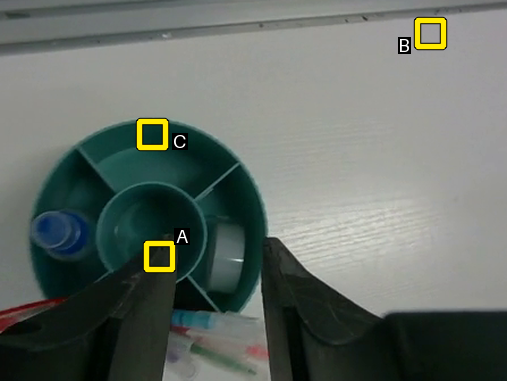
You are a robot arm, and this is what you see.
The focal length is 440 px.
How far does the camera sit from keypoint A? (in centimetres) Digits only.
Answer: 12.3
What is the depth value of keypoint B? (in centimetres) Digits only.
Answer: 44.7
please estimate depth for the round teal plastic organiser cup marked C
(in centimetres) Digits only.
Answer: 31.0
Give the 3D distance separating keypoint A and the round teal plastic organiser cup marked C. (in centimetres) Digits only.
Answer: 20.2
